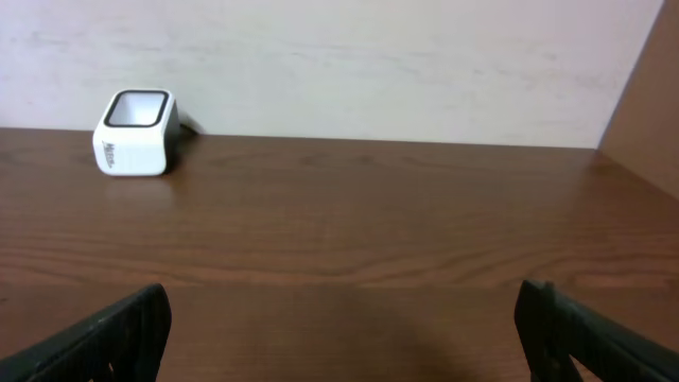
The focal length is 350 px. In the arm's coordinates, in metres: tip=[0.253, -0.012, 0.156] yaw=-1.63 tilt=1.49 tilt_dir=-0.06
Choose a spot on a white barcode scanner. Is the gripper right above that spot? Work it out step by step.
White barcode scanner: pixel (135, 138)
Where the gripper would land: below the picture
Error right in the picture ≈ -0.260 m
Error up in the picture ≈ 0.348 m
Picture right, in the arm's axes = (cos(yaw), sin(yaw)) = (cos(-1.63), sin(-1.63)) = (-0.059, -0.998)
Picture up, in the arm's axes = (-sin(yaw), cos(yaw)) = (0.998, -0.059)
Move = error right × picture right + error up × picture up = -0.260 × (-0.059, -0.998) + 0.348 × (0.998, -0.059) = (0.363, 0.239) m
Goal = tip + move = (0.253, -0.012) + (0.363, 0.239) = (0.616, 0.227) m
Length of the move = √(0.363² + 0.239²) = 0.435 m
Lined up (within 0.02 m)? 0.435 ≥ 0.02, so no
